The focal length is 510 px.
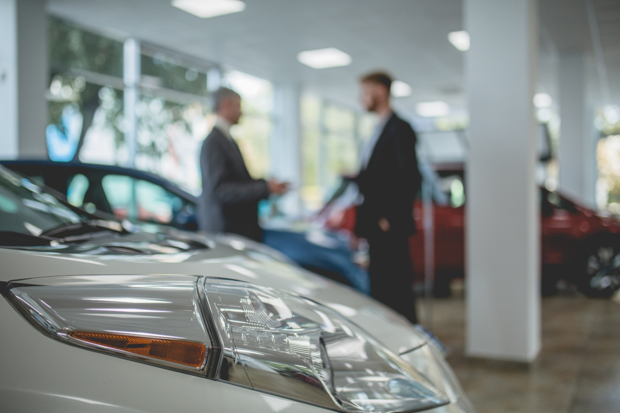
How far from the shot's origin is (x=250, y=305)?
1089mm

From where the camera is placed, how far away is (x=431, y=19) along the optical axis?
7.29 meters

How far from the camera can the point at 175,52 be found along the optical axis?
30.2 feet

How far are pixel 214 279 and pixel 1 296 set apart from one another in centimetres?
41

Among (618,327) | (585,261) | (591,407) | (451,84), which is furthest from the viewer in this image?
(451,84)

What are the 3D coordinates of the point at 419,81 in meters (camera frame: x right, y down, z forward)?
(2.49, -2.84, 11.54)

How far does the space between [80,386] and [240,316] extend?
1.03ft

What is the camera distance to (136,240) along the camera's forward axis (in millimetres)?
1525

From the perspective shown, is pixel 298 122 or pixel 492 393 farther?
pixel 298 122

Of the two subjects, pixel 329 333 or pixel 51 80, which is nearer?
pixel 329 333

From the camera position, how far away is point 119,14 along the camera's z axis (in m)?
7.21

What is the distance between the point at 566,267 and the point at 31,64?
6.76 meters

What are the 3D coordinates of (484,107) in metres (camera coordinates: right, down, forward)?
(1.12, -0.63, 3.26)

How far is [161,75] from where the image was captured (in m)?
9.04

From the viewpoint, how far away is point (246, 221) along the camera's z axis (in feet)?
9.55

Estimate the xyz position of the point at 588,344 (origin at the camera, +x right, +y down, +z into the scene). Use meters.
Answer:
(2.04, 1.01, 3.73)

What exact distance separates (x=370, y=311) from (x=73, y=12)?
7179mm

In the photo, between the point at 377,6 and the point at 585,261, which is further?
the point at 377,6

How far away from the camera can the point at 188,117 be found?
9.68m

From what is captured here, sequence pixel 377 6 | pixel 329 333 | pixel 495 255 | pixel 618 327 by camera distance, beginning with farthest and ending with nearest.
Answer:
pixel 377 6 > pixel 618 327 > pixel 495 255 > pixel 329 333

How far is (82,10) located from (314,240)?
5574 mm

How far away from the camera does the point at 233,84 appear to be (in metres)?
10.6

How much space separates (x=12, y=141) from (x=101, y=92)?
223 centimetres
